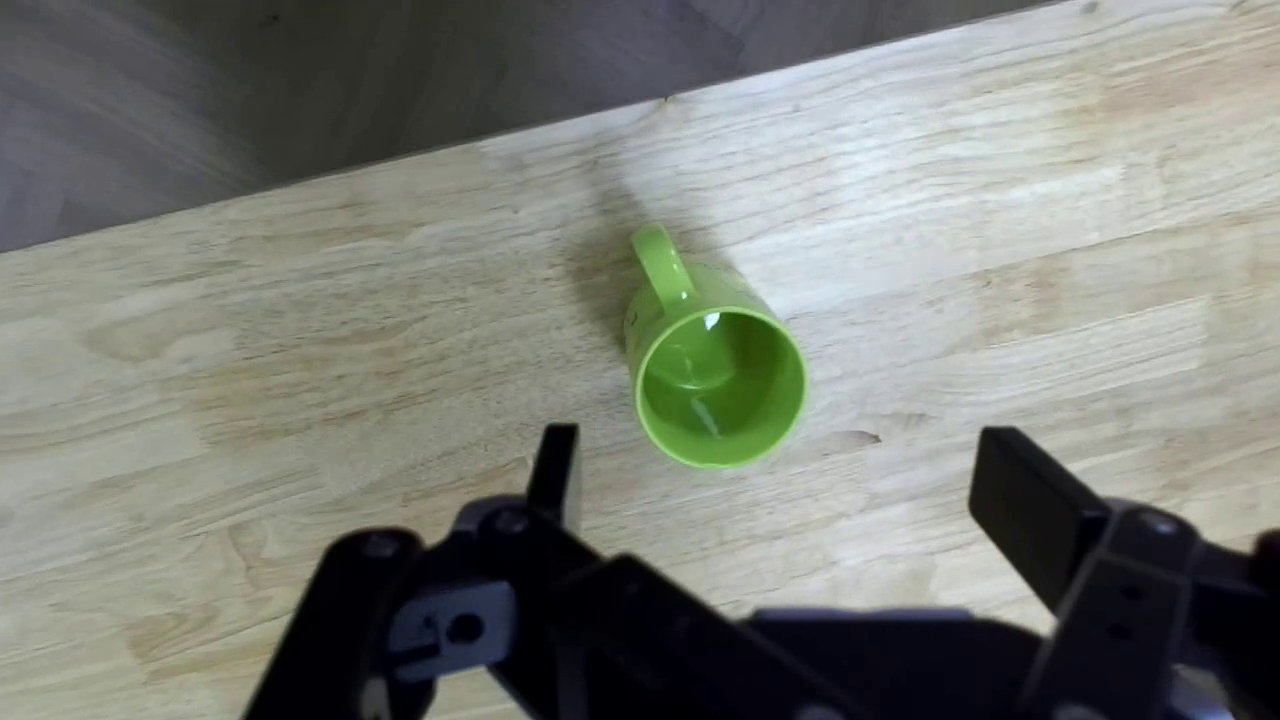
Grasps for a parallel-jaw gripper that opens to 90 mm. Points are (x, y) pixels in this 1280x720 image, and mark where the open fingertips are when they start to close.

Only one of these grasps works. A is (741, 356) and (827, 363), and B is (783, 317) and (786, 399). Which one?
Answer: A

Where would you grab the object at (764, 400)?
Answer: [[623, 317], [799, 313]]

